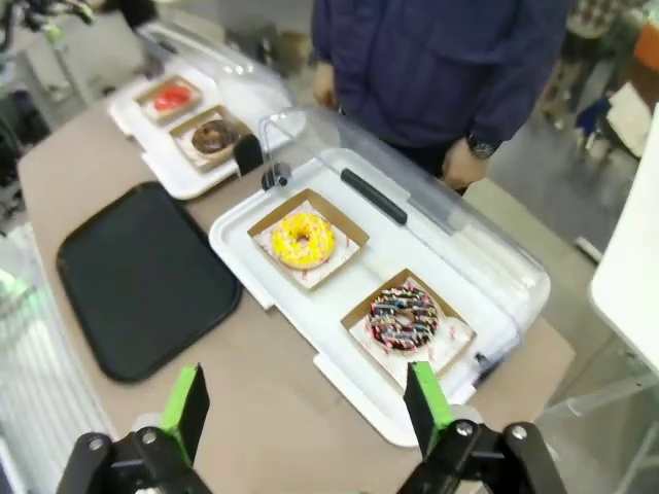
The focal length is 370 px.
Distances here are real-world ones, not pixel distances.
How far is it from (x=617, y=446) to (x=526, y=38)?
1599 mm

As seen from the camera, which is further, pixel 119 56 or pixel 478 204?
pixel 119 56

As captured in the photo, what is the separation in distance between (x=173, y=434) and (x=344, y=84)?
74.7cm

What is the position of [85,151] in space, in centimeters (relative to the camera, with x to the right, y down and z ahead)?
(-57.6, -24.4, 72.3)

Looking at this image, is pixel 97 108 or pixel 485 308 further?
pixel 97 108

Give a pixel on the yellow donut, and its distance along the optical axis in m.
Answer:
[303,240], 0.572 m

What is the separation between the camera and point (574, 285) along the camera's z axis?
1492 millimetres

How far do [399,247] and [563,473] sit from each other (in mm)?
1268

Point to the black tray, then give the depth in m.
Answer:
[144,279], 0.553 m

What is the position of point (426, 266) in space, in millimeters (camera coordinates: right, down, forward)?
(149, 17, 558)

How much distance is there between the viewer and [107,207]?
24.60 inches

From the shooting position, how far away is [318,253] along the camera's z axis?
1.754 feet

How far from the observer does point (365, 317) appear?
50.1cm

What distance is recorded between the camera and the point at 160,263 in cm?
56.8

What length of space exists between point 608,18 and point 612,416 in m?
1.95

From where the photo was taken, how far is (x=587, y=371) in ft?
4.16

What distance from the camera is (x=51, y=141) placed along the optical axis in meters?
0.76

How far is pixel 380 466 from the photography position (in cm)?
41.3

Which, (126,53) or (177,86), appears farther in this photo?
(126,53)
